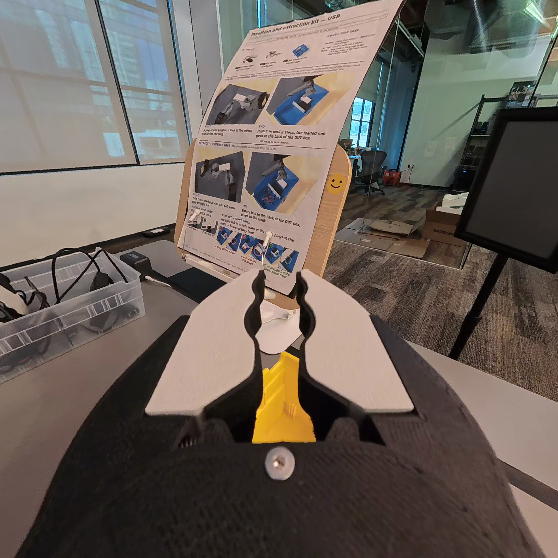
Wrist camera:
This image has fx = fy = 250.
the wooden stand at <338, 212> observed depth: 32.9 centimeters.
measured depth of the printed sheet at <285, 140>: 37.0 centimeters.
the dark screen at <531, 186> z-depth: 56.5 centimeters.
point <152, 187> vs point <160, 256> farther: Point <152, 187>.
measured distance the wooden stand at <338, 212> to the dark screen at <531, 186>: 55.5 centimeters.
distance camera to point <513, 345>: 148.4 centimeters.
